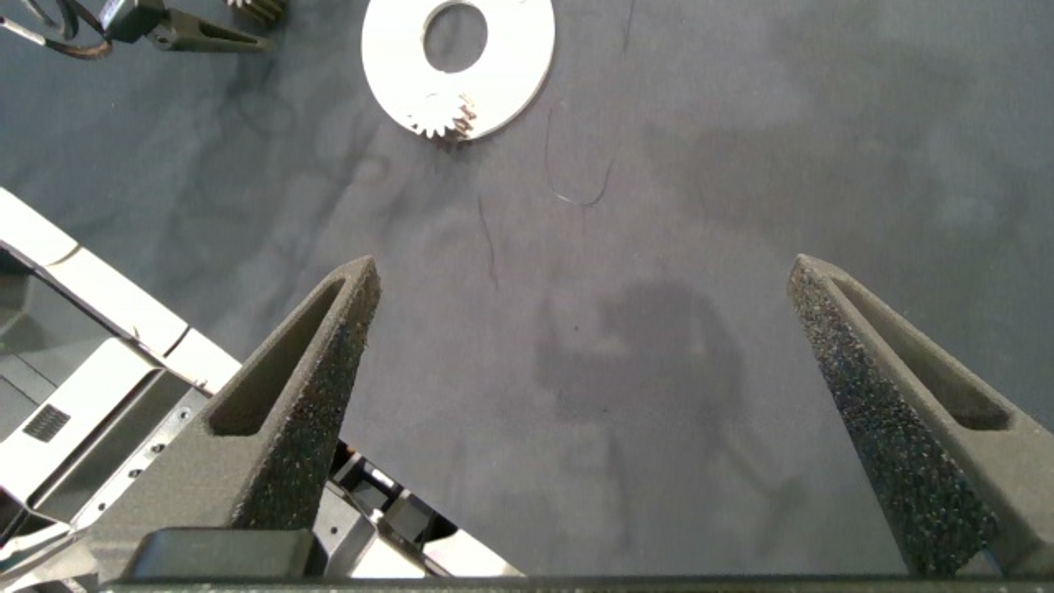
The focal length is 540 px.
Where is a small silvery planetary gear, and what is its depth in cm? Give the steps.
Location: (445, 114)
Edges: (409, 114), (473, 119)
Size in pixels = sqrt((473 - 409)^2 + (119 - 114)^2) = 64 px
Real size: about 4.3 cm
Distance = focal length * real size / size in pixels = 540 * 4.3 / 64 = 36.3 cm
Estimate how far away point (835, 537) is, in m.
0.326
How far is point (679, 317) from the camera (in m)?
0.343
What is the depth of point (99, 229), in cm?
44.0
